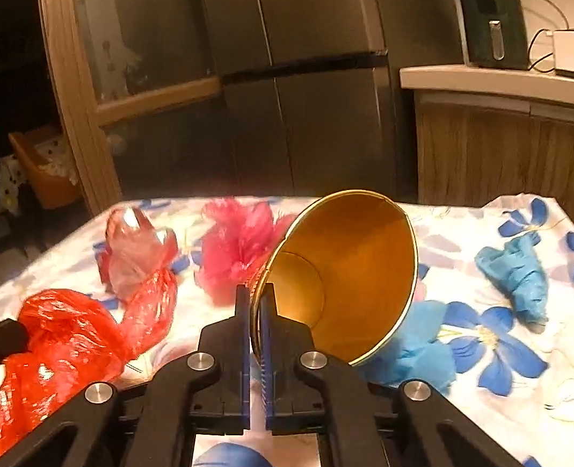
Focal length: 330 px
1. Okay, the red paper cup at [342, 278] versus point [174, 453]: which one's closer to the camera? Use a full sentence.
From the camera's viewpoint, the closer of the red paper cup at [342, 278] and point [174, 453] is point [174, 453].
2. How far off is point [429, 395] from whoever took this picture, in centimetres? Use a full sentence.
From where the picture was taken, point [429, 395] is about 6.9 cm away.
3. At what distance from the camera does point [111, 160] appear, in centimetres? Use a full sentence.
The depth of point [111, 160] is 104.4 cm.
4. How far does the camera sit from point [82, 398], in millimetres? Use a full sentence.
Point [82, 398] has a depth from the camera of 61 mm.
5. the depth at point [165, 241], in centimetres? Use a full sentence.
From the lens, point [165, 241] is about 27.8 cm away.
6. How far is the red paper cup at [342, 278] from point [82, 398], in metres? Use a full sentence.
Measured in 3D, the distance from the red paper cup at [342, 278] to point [82, 398] is 0.127 m.
